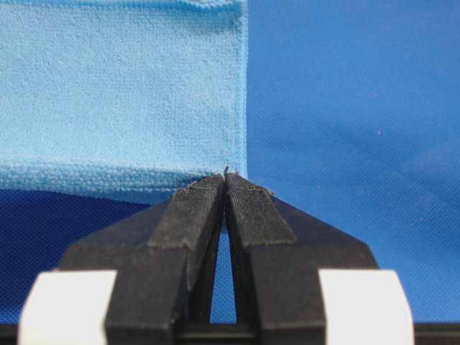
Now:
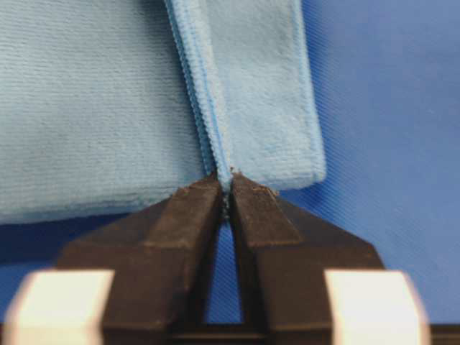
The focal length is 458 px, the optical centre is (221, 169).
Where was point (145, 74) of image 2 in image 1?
out of view
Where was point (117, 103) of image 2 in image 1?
out of view
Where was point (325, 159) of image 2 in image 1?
hidden
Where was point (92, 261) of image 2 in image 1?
on the gripper
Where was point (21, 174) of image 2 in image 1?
out of view
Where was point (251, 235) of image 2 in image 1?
on the gripper
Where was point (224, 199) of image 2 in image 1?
moved
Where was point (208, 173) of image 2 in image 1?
moved
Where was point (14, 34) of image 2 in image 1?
out of view
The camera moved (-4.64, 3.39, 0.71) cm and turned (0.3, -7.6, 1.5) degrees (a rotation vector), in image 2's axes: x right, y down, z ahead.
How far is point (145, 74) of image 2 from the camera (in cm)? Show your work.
Match in image 1: out of view, so can't triangulate
Estimated depth ~ 16.9 cm
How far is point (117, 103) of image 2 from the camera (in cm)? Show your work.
Match in image 1: out of view, so can't triangulate
Estimated depth ~ 16.5 cm
